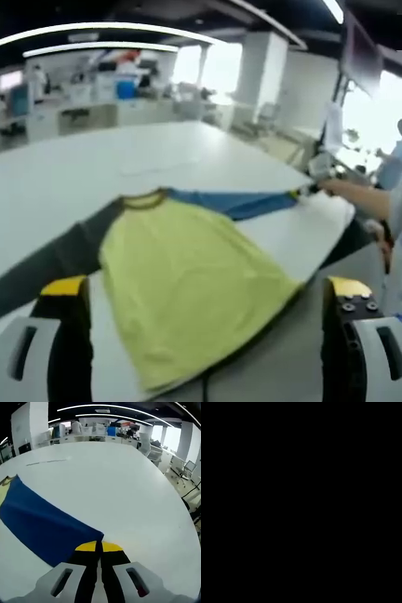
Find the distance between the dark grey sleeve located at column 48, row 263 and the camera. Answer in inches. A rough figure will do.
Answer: 12 inches
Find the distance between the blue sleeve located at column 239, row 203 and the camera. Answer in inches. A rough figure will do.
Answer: 23 inches
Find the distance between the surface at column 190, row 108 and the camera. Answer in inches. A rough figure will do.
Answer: 95 inches
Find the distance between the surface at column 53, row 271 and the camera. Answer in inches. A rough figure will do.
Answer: 11 inches
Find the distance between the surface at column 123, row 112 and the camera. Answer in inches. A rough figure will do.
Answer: 84 inches
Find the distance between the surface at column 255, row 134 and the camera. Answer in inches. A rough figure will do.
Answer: 146 inches
